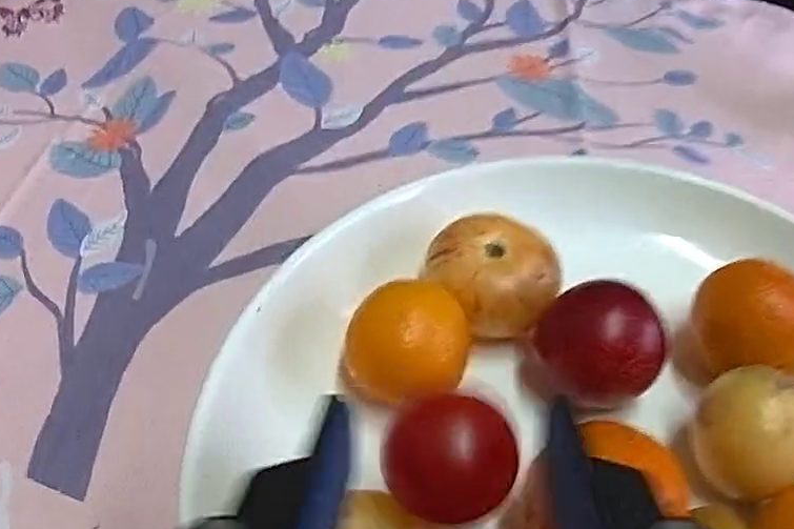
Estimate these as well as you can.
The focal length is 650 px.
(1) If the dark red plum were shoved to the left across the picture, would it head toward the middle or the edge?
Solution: the middle
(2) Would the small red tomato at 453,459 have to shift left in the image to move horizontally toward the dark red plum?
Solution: no
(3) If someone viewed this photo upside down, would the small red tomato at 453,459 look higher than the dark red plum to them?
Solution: yes
